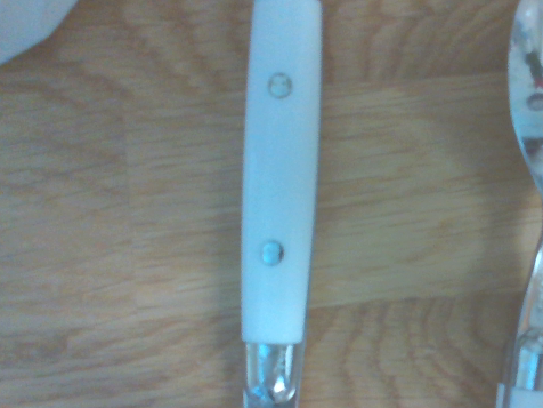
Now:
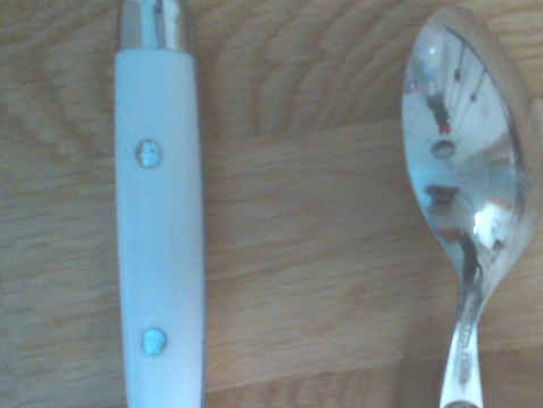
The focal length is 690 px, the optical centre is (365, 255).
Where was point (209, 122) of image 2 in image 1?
[322, 66]
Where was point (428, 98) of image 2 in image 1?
[525, 55]
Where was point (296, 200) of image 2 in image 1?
[395, 141]
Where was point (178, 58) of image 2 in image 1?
[310, 3]
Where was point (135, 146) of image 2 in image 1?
[268, 78]
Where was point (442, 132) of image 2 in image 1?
[537, 85]
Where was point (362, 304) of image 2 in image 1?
[448, 238]
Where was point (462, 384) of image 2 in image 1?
[538, 313]
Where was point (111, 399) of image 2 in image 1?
[219, 309]
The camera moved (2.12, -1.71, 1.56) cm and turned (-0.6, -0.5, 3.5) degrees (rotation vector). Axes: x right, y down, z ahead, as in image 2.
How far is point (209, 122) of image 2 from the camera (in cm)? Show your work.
Match in image 1: (322, 66)
Lens distortion: small
With the camera's turn undone = (322, 66) rotated by (0.6, 0.5, -3.5) degrees = (316, 61)
Shift in x = 316 − 209 = 107 px
Pixels from centre = 316 − 365 = -49 px
Depth = (focal length × move right − pixels from centre × move ahead) / shift = (690 × 2.12 − (-49) × 1.56) / 107 = (1462.8 − (-76.44)) / 107 = 1539.24 / 107 = 14.4 cm
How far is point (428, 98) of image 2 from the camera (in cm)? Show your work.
Match in image 1: (525, 55)
Lens distortion: small
With the camera's turn undone = (525, 55) rotated by (0.6, 0.5, -3.5) degrees = (519, 37)
Shift in x = 519 − 428 = 91 px
Pixels from centre = 519 − 365 = 154 px
Depth = (focal length × move right − pixels from centre × move ahead) / shift = (690 × 2.12 − 154 × 1.56) / 91 = (1462.8 − 240.24) / 91 = 1222.56 / 91 = 13.4 cm
